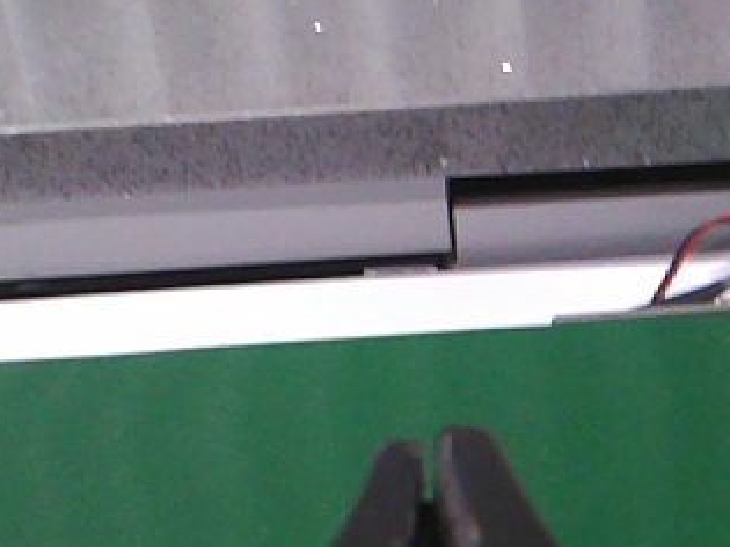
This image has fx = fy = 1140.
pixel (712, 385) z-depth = 351 mm
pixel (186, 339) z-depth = 559 mm
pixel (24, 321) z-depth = 594 mm
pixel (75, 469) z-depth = 351 mm
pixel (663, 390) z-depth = 352 mm
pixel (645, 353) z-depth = 372 mm
